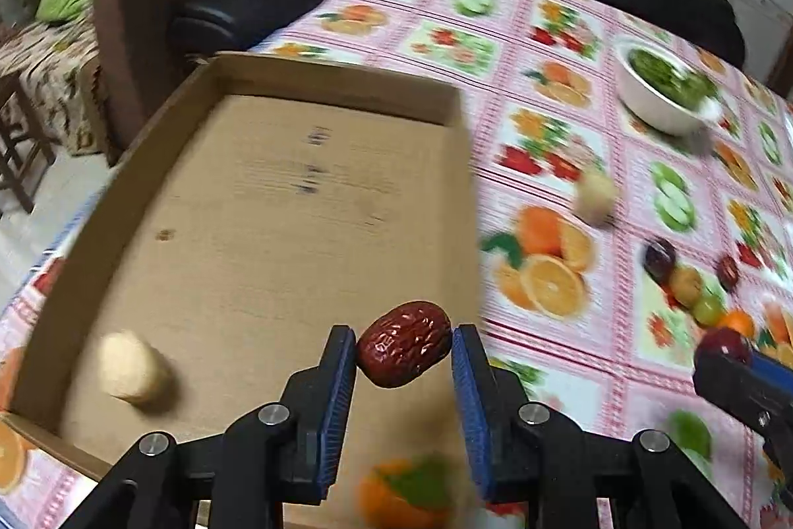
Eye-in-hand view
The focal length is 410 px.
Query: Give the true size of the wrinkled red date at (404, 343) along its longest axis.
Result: about 3.2 cm
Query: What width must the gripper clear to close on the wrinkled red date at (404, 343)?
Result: about 2.2 cm
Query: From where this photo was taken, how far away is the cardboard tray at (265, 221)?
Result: about 23.2 cm
